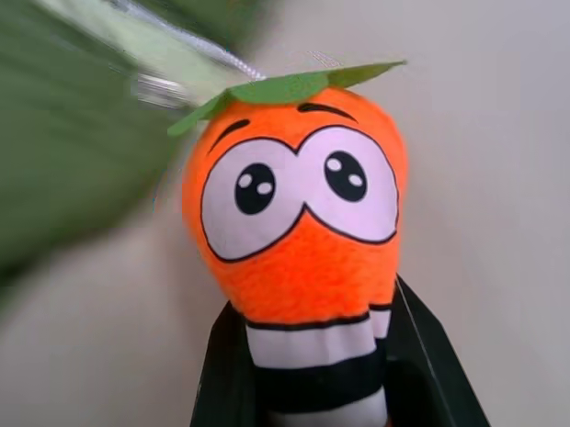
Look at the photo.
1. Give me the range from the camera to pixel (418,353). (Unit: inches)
approx. 2.5 inches
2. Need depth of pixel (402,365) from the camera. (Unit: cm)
approx. 6.3 centimetres
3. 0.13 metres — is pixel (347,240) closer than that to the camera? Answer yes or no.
yes
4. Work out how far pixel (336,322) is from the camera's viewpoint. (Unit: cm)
approx. 5.9 centimetres
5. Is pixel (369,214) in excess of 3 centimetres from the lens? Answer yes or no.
yes
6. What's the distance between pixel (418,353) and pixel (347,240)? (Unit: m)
approx. 0.023 metres
